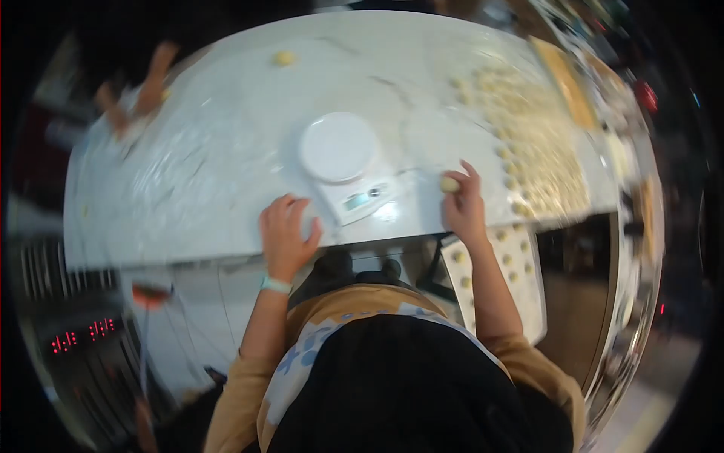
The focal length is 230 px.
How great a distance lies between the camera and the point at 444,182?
0.400m

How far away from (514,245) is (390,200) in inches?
23.87

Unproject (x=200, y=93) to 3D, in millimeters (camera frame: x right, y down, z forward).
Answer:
(-381, -324, 376)

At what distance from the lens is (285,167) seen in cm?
39.7

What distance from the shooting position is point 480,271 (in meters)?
0.356

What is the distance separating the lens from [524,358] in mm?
207

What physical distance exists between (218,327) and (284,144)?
128.9 centimetres

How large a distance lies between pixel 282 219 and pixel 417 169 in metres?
0.254

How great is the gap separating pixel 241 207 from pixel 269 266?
0.132 m

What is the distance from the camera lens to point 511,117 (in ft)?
1.314

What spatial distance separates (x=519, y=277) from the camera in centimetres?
72.1

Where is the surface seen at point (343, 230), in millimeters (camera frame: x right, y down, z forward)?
(-32, -1, 404)

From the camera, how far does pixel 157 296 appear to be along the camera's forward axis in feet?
3.541

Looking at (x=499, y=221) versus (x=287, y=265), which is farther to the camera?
(x=499, y=221)

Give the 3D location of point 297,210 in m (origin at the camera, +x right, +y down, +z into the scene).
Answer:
(-0.108, -0.034, 0.382)

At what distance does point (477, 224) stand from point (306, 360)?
1.063 ft

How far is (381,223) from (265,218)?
7.89 inches

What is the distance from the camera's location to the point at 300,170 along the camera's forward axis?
393 millimetres

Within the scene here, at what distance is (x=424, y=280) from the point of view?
1198 mm
